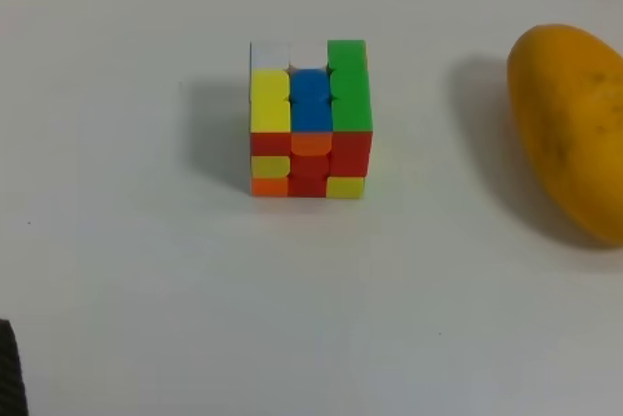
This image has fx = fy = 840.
Operator: The mango: nearer than 36 cm to the end effector's fingertips?
Robot: Yep.
